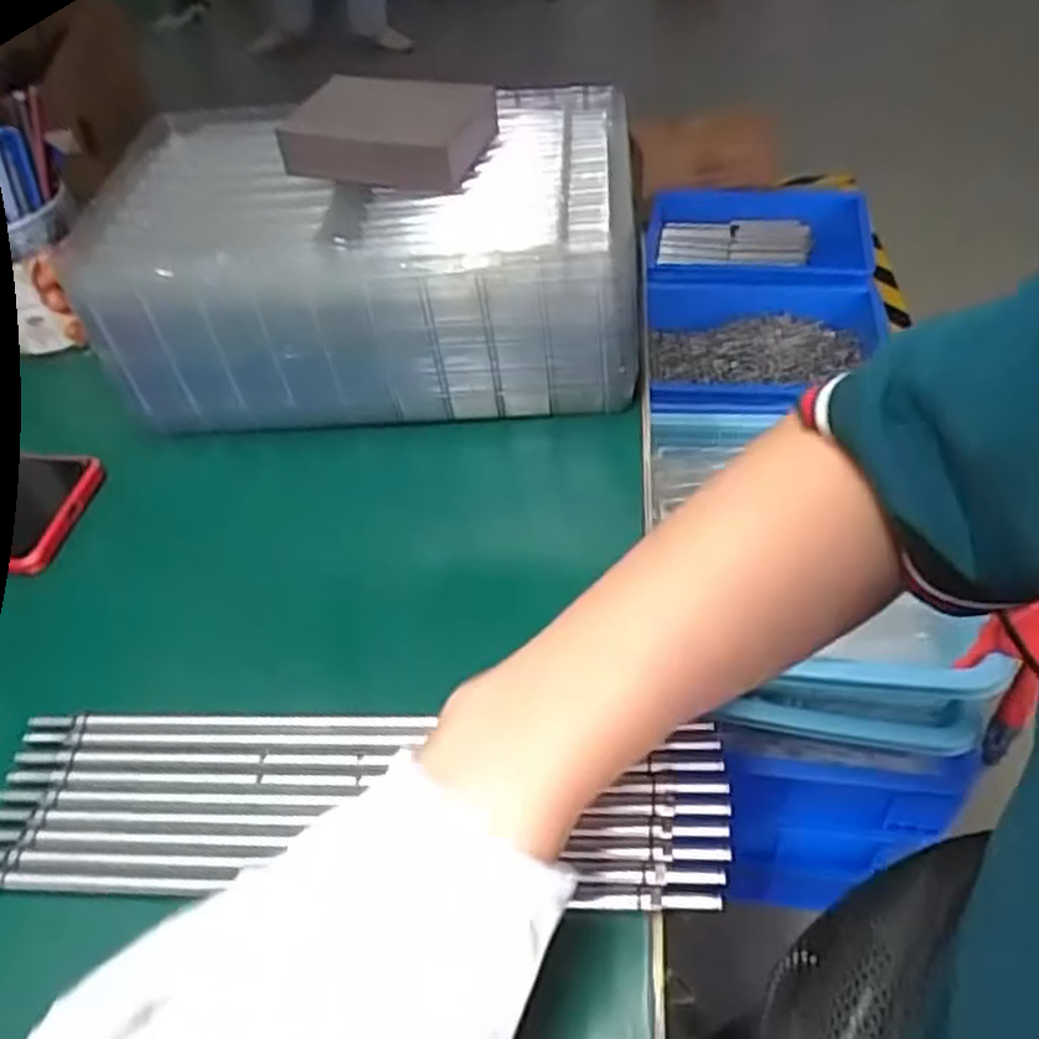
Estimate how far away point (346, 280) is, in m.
0.444
